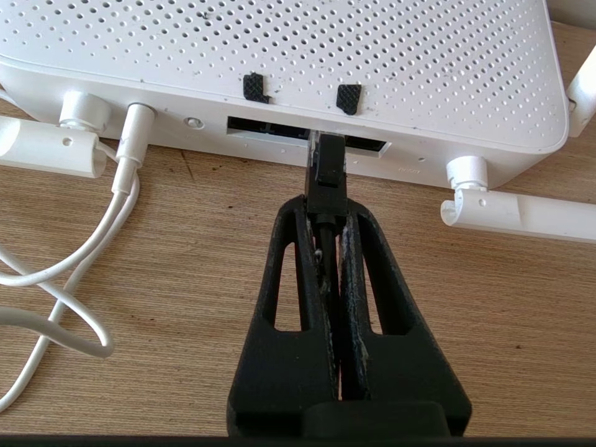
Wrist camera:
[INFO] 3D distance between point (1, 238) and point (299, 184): 0.109 m.
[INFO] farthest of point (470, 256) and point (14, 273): Point (470, 256).
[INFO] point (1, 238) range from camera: 0.135 m.
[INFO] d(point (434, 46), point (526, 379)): 0.133 m.
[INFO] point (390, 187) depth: 0.175 m.
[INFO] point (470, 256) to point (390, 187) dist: 0.045 m.
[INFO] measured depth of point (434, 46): 0.149 m.
